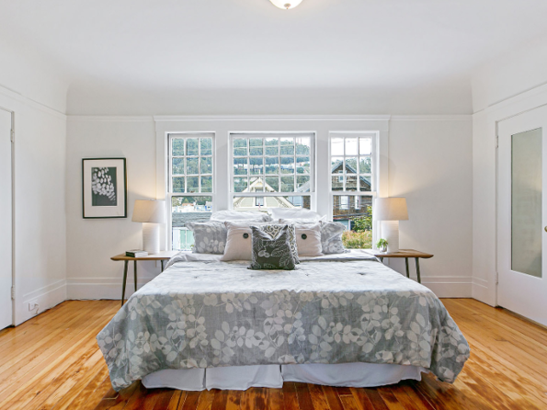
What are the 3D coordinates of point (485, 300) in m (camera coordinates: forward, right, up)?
(4.05, 2.48, -1.11)

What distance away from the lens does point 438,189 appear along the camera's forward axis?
14.3 feet

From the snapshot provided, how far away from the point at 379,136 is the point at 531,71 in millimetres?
1595

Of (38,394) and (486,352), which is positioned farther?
(486,352)

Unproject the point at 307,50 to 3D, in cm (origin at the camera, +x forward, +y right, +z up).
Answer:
(327, 32, 146)

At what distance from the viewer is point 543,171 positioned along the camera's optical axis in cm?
332

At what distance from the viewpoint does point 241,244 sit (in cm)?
328

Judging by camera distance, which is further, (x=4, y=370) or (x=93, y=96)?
(x=93, y=96)

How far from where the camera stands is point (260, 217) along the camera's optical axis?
154 inches

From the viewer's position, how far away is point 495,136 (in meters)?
3.95

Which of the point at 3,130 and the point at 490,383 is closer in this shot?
the point at 490,383

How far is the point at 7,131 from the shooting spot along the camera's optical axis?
10.7ft

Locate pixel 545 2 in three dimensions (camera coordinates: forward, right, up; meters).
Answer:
(2.53, 1.96, 1.46)

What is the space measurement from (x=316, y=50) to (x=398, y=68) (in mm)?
1028

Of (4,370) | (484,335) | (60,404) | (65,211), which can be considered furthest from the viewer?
(65,211)

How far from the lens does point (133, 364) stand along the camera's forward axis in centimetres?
201

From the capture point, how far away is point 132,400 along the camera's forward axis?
2.04 meters

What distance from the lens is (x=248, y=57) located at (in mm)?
3407

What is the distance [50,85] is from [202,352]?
11.6 feet

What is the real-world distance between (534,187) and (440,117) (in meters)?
1.39

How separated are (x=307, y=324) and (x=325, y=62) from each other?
264cm

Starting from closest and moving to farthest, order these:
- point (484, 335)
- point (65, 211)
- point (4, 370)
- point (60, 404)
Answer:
point (60, 404) → point (4, 370) → point (484, 335) → point (65, 211)

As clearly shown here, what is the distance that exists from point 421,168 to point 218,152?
2.57 m
